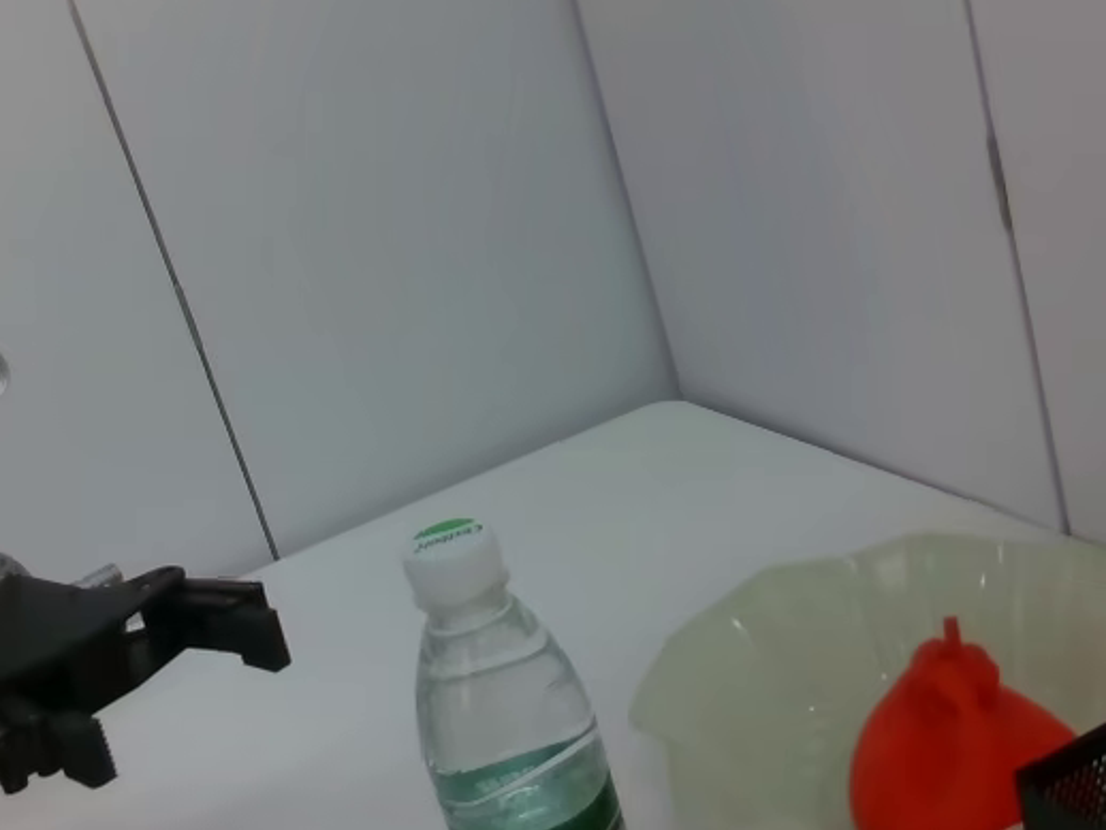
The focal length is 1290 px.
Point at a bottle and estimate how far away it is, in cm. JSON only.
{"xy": [513, 726], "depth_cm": 42.1}
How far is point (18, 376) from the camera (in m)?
0.855
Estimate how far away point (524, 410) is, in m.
0.992
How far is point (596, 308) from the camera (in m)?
0.999
